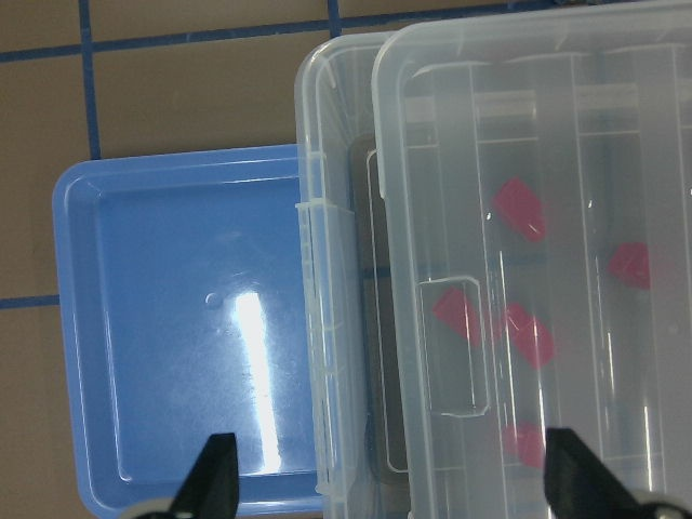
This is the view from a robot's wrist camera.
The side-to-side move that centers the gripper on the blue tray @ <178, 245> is 17.6 centimetres left.
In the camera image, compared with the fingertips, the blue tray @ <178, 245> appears higher.
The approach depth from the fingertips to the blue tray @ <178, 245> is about 32.5 centimetres.
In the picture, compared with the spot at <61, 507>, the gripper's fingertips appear higher.
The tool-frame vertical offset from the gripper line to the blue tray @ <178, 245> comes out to 3.8 centimetres up.
